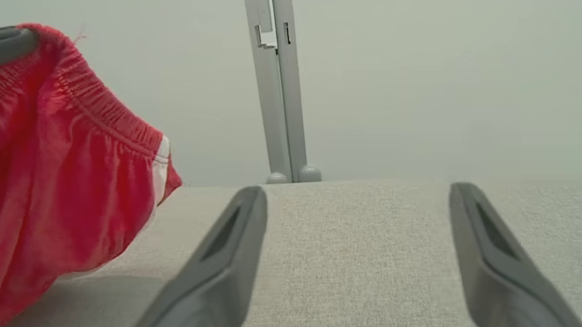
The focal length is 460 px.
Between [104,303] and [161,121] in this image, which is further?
[161,121]

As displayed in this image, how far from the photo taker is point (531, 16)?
673mm

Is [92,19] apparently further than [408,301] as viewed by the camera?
Yes

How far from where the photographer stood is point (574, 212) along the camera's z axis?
1.321 feet

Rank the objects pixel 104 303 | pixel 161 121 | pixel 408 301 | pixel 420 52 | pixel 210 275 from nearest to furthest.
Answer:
pixel 210 275 → pixel 408 301 → pixel 104 303 → pixel 420 52 → pixel 161 121

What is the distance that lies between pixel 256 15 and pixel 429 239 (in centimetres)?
47.7

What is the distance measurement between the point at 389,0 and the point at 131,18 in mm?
398

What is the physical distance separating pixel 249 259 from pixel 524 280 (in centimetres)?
5.1

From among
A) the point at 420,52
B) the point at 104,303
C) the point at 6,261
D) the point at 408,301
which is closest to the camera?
the point at 6,261

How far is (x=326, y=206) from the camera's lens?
452mm

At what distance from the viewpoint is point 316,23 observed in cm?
71.9

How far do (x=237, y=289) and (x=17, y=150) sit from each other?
24.2 cm

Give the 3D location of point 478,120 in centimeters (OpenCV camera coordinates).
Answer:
(31.6, -7.3, 74.9)

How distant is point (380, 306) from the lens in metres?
0.313

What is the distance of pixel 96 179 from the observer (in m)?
0.287

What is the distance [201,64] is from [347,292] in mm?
528

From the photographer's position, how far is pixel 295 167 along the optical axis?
2.691ft

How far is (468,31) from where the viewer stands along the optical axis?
0.694 meters

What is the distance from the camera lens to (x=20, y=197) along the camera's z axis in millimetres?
278

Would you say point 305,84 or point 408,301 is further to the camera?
point 305,84

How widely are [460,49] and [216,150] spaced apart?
0.438 meters

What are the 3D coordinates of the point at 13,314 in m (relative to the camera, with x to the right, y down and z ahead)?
(-0.181, 0.100, 0.321)

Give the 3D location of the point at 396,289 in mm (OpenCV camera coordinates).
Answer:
(76, 91, 327)
